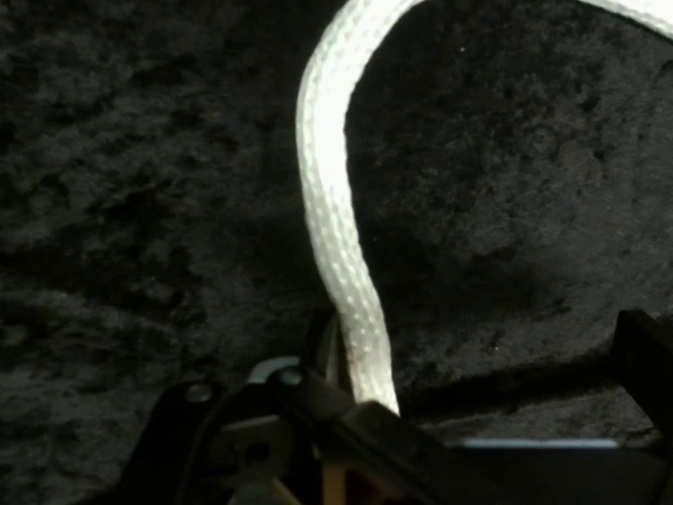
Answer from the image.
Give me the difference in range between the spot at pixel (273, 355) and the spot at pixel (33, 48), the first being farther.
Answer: 33 mm
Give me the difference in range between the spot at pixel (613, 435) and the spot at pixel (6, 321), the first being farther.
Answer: 39 mm
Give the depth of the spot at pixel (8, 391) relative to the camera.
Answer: 172 mm
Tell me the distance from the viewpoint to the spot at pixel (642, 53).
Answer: 169 mm
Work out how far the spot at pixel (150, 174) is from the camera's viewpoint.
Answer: 161 mm
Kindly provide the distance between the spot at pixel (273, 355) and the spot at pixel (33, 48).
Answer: 114 mm
